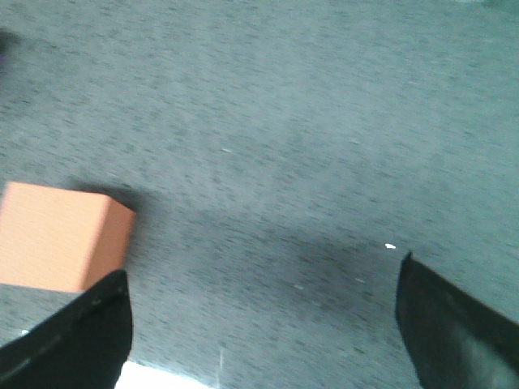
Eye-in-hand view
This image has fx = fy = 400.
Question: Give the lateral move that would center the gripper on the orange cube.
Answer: 116 millimetres to the left

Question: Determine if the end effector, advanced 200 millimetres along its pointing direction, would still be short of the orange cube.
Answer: nope

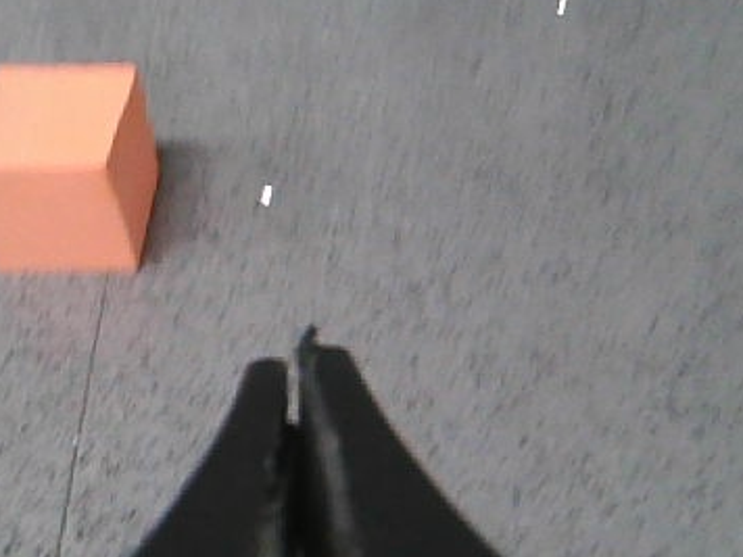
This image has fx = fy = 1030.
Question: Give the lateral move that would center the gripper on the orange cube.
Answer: 89 millimetres to the left

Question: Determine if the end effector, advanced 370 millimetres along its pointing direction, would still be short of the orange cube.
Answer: nope

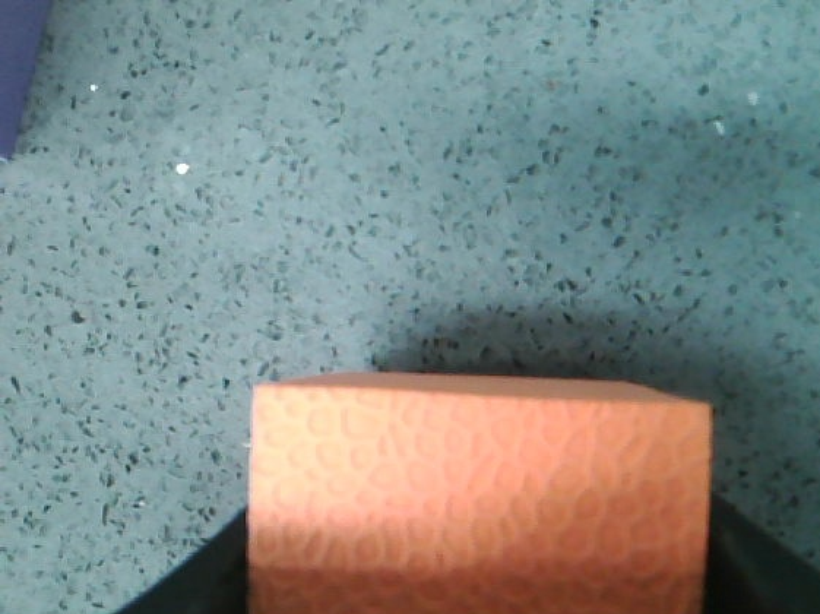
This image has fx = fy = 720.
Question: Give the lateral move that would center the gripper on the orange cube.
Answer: 2 millimetres to the left

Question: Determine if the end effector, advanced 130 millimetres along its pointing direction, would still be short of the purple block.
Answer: nope

